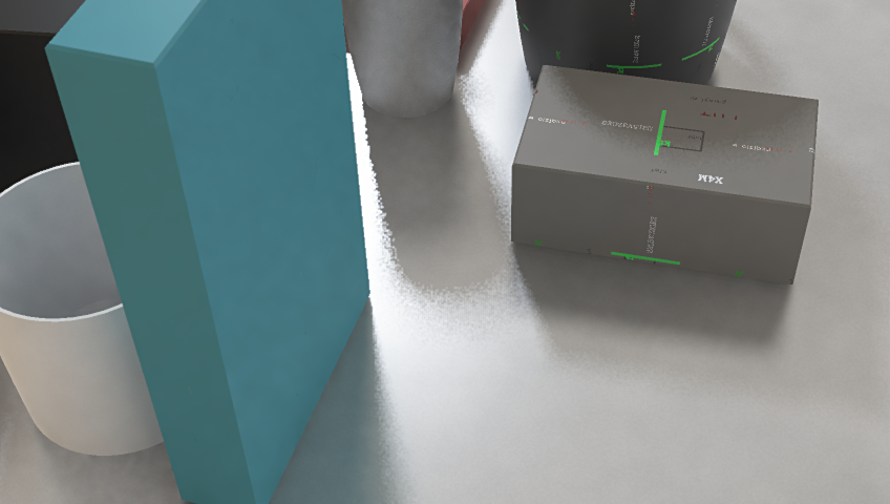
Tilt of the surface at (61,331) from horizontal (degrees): 90°
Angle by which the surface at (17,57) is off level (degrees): 90°
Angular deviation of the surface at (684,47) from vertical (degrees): 6°
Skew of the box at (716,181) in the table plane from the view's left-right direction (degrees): 14°
